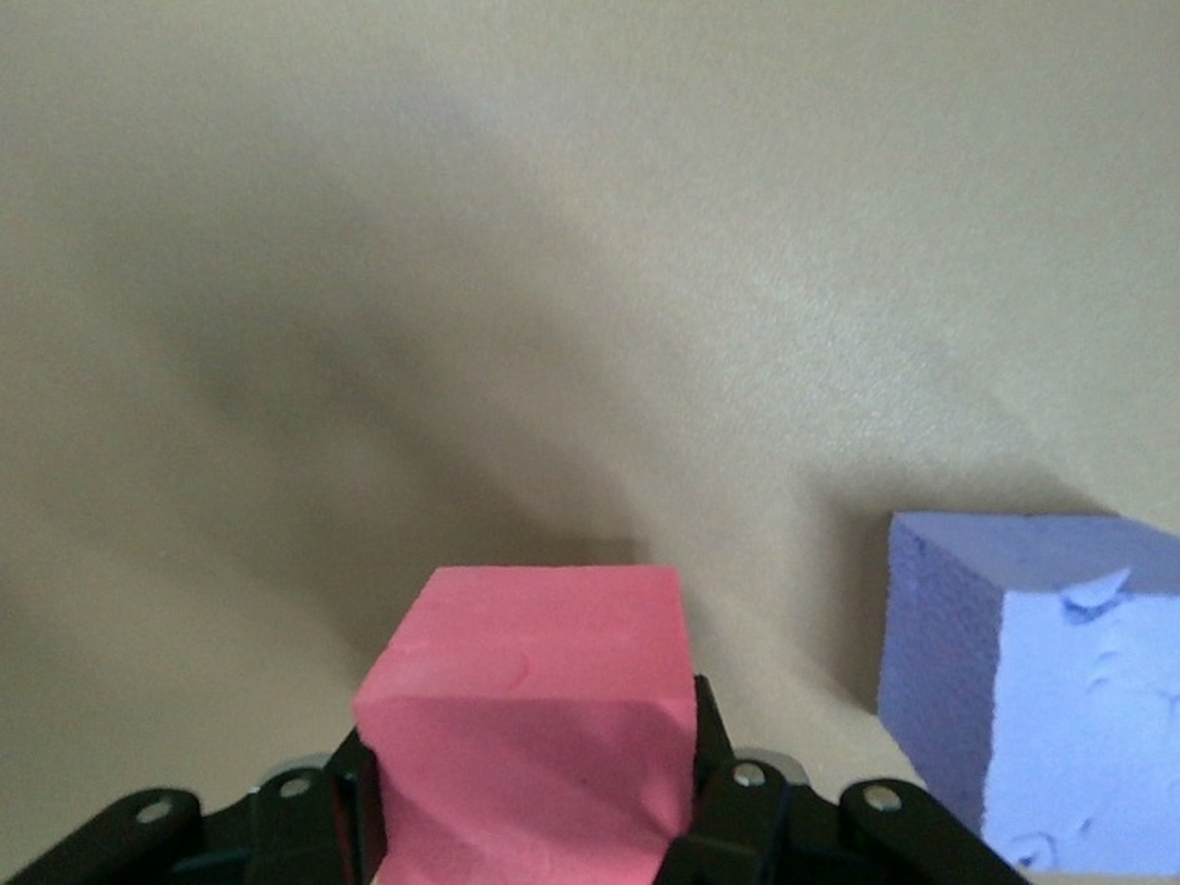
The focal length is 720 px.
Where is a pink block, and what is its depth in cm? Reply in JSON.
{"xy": [526, 705], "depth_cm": 11.9}
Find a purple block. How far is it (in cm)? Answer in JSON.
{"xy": [1029, 699], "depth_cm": 13.6}
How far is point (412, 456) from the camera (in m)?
0.194
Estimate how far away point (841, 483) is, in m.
0.189
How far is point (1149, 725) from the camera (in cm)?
13.5
